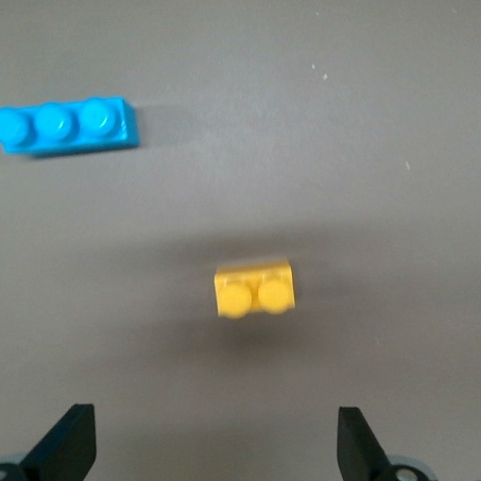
(1) If this photo were printed on thin paper and viewed from the front, which side would the blue three-stud brick at (93, 124) be on, right or left?
Solution: left
(2) Suppose the yellow block at (248, 289) is rotated so it points at the blue three-stud brick at (93, 124). Does it then point left or right in the camera's view?
Solution: left
